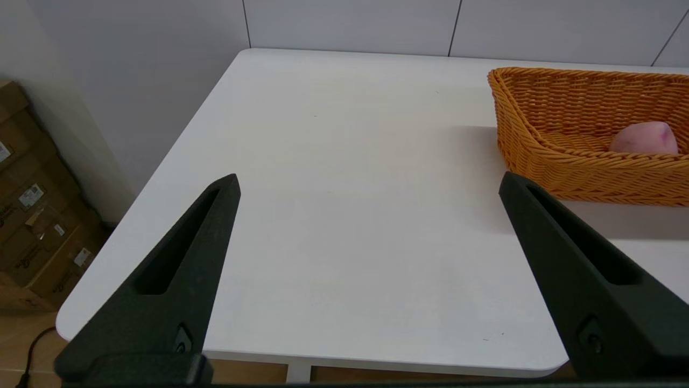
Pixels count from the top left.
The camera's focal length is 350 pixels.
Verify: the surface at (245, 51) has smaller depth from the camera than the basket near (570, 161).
No
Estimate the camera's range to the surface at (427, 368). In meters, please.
0.269 m
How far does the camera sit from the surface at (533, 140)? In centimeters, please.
34.1 cm
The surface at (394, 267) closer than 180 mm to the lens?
No
